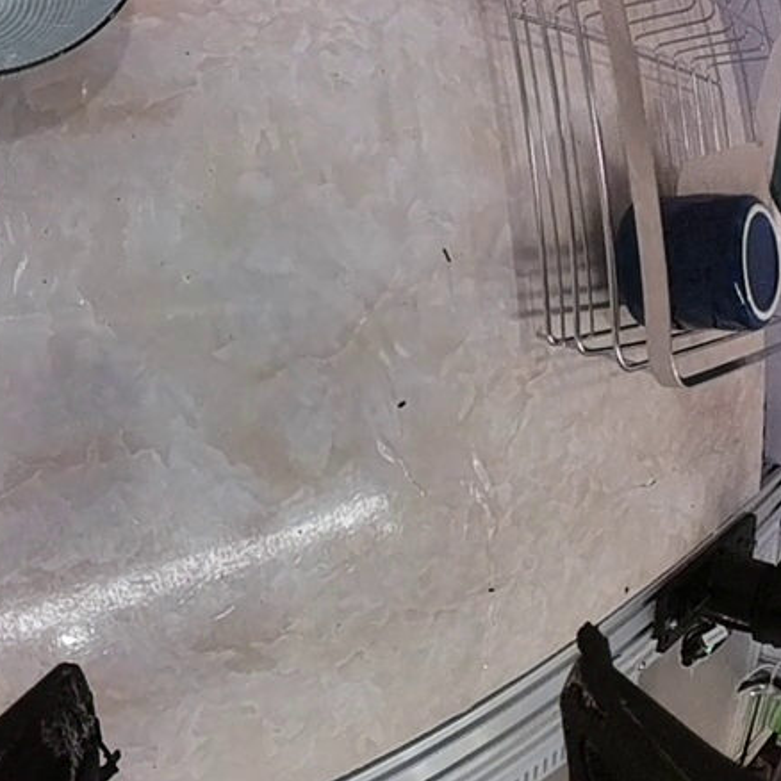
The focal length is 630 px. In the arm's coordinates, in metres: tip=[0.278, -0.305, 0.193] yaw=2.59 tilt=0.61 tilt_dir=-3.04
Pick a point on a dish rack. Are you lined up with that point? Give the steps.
Dish rack: pixel (621, 88)
Spot straight below the gripper: (110, 473)
Offset right in the image ≈ 0.198 m
Offset up in the image ≈ 0.165 m
Image right, in the arm's axes = (cos(yaw), sin(yaw)) = (cos(2.59), sin(2.59)) = (-0.852, 0.524)
Image up, in the arm's axes = (-sin(yaw), cos(yaw)) = (-0.524, -0.852)
Move = offset right × image right + offset up × image up = 0.198 × (-0.852, 0.524) + 0.165 × (-0.524, -0.852) = (-0.255, -0.037) m
New position = tip + move = (0.278, -0.305) + (-0.255, -0.037) = (0.023, -0.342) m
Distance to move = √((-0.255)² + (-0.037)²) = 0.258 m
Lined up (within 0.02 m)? 0.258 ≥ 0.02, so no
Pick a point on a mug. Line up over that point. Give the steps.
Mug: pixel (723, 250)
Spot straight below the gripper: (110, 473)
Offset right in the image ≈ 0.305 m
Offset up in the image ≈ 0.100 m
Image right, in the arm's axes = (cos(yaw), sin(yaw)) = (cos(2.59), sin(2.59)) = (-0.852, 0.524)
Image up, in the arm's axes = (-sin(yaw), cos(yaw)) = (-0.524, -0.852)
Move = offset right × image right + offset up × image up = 0.305 × (-0.852, 0.524) + 0.100 × (-0.524, -0.852) = (-0.312, 0.075) m
New position = tip + move = (0.278, -0.305) + (-0.312, 0.075) = (-0.034, -0.230) m
Distance to move = √((-0.312)² + 0.075²) = 0.321 m
Lined up to begin with (within 0.02 m)? 0.321 ≥ 0.02, so no
